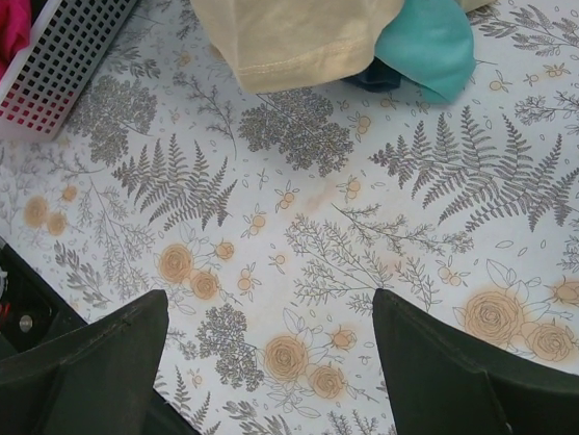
(1) left or right to line up w/ the white basket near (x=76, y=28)?
Solution: left
(2) Would the gripper still be short of the white basket after advancing 7 in in the direction it points? (Y/N)
Solution: Y
